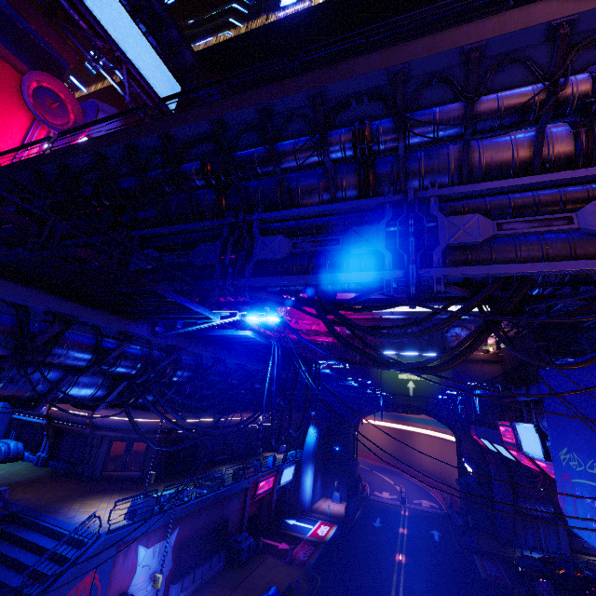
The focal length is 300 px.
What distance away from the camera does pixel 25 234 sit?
10.2 feet

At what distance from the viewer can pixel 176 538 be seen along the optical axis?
1692 centimetres

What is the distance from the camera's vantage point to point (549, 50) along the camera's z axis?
6.32 m

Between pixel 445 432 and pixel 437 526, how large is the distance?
1647 centimetres

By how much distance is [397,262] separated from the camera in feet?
25.1

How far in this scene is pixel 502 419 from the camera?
21203 millimetres

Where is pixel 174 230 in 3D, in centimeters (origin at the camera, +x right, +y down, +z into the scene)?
(-430, -235, 1038)

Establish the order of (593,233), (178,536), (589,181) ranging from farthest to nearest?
(178,536), (589,181), (593,233)

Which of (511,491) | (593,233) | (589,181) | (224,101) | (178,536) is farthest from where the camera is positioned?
(511,491)

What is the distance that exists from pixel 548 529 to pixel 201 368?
37549mm

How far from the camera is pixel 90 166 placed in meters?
11.2

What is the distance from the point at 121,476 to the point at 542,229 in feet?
91.5

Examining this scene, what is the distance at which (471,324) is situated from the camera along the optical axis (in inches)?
1583

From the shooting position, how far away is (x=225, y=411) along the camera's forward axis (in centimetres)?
1327

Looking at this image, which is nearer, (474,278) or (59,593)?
(474,278)

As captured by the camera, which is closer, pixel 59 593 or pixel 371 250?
pixel 371 250

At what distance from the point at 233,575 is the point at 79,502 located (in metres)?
10.6

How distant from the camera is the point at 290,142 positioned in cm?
867

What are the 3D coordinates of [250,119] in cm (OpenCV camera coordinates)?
(-138, -511, 855)

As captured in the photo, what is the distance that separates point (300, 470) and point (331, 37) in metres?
66.5

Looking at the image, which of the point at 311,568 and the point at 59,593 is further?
the point at 311,568

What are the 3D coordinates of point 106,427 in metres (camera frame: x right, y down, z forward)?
(-13.80, 9.37, 21.48)

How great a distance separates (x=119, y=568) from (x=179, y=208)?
645 inches
